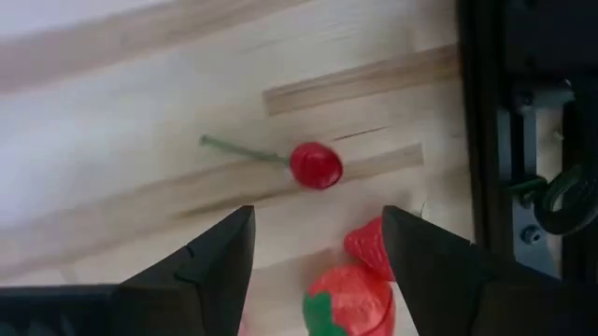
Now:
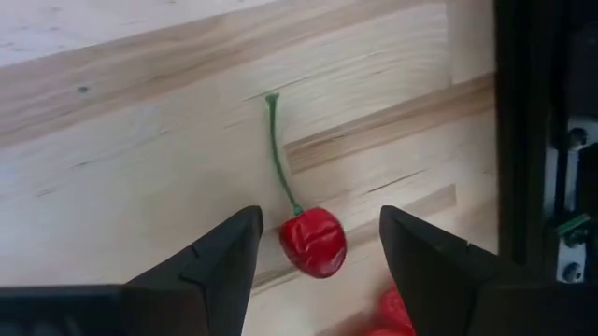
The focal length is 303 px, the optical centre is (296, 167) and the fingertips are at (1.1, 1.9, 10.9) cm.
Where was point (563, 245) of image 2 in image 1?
[517, 205]
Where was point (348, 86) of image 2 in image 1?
[317, 47]
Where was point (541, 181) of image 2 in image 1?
[495, 145]
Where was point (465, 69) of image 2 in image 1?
[427, 39]
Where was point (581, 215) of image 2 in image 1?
[536, 178]
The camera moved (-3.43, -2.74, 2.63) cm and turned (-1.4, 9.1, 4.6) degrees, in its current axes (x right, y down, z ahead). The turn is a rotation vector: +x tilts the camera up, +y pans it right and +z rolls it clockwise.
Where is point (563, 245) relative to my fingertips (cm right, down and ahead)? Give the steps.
Match in image 1: (517, 205)
Lens distortion: small
Without the rotation = (517, 205) rotated by (1.4, -9.1, -4.6) degrees = (452, 180)
Disparity in x = 452 - 563 = -111 px
Pixels from centre = 452 - 296 = 156 px
Depth = (focal length * move right - pixels from centre * move ahead) / disparity = (303 * (-3.43) - 156 * 2.63) / (-111) = (-1039.29 - 410.28) / (-111) = -1449.57 / (-111) = 13.1 cm
Right of the camera ~ 11.7 cm
Down from the camera ~ 3.5 cm
Offset = (right, down, depth) - fingertips = (11.7, 3.5, 13.1) - (1.1, 1.9, 10.9) = (10.6, 1.6, 2.2) cm
Between the fingers? no
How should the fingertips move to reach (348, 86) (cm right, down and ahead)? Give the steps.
Match in image 1: (317, 47)
Lens distortion: small
Without the rotation = (317, 47) rotated by (1.4, -9.1, -4.6) degrees = (259, 38)
Disparity in x = 259 - 348 = -89 px
Pixels from centre = 259 - 296 = -37 px
Depth = (focal length * move right - pixels from centre * move ahead) / disparity = (303 * (-3.43) - (-37) * 2.63) / (-89) = (-1039.29 - (-97.31)) / (-89) = -941.98 / (-89) = 10.6 cm
Right of the camera = (x - centre x) * depth / focal length = (348 - 296) * 10.6 / 303 = 1.8 cm
Down from the camera = (y - centre y) * depth / focal length = (86 - 167) * 10.6 / 303 = -2.8 cm
Offset = (right, down, depth) - fingertips = (1.8, -2.8, 10.6) - (1.1, 1.9, 10.9) = (0.7, -4.7, -0.3) cm
Between the fingers? no
